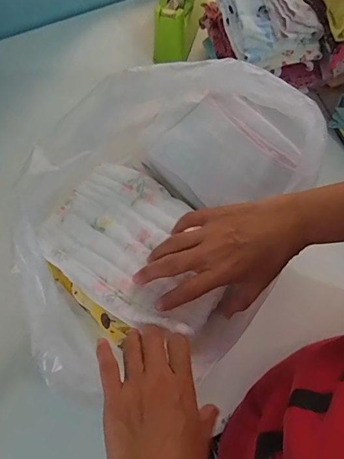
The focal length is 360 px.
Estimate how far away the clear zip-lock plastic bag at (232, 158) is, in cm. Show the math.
Opposite edges: (196, 105), (281, 192)
Physical size ≈ 14.3 cm
Size in the image = √((281 − 196)² + (192 − 105)²) = 122 px
Distance = focal length × physical size ÷ size in the image = 360 × 14.3 ÷ 122 = 42.2 cm
